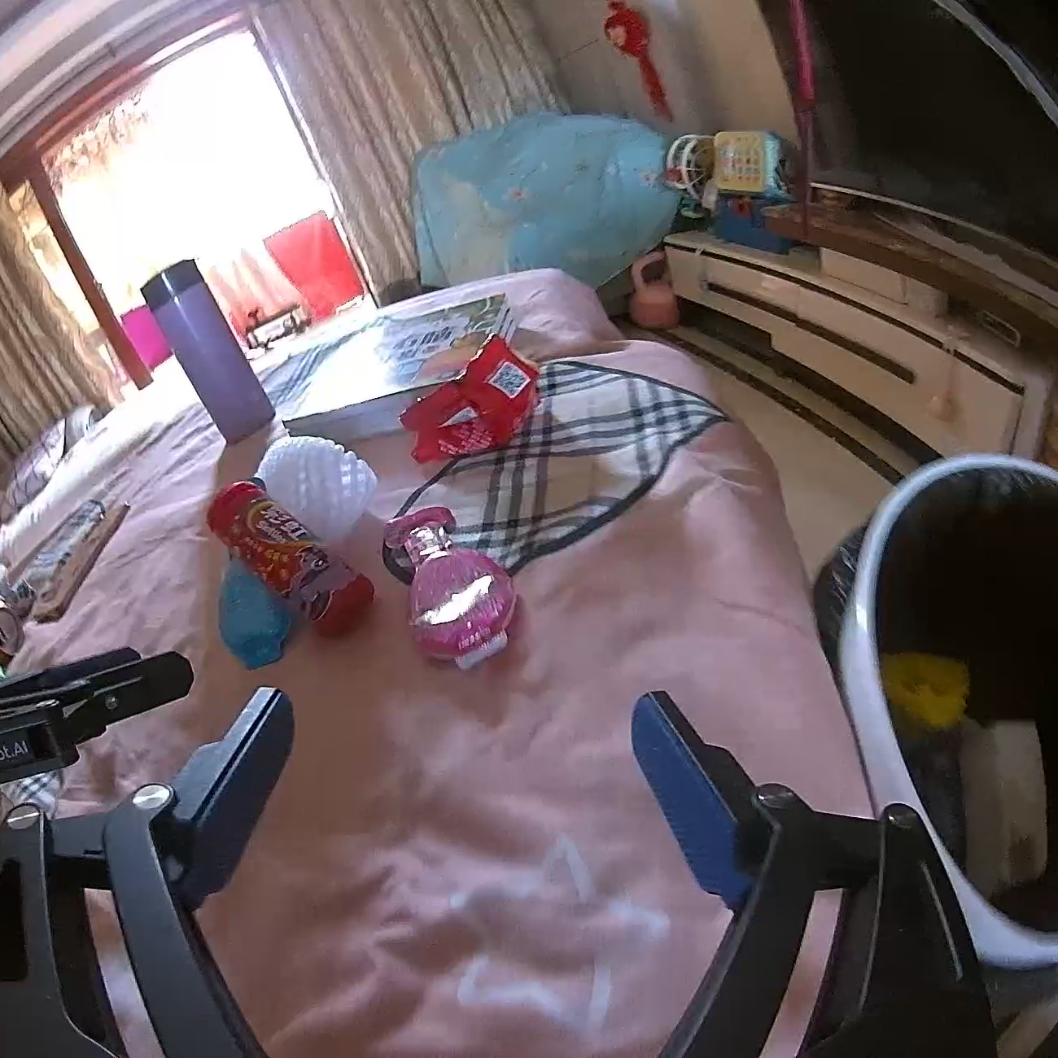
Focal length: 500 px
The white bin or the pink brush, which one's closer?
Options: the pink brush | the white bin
the white bin
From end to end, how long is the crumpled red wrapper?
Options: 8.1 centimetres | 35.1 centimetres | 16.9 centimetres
8.1 centimetres
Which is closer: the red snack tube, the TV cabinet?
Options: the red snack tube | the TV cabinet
the red snack tube
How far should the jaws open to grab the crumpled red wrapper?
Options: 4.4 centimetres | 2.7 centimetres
4.4 centimetres
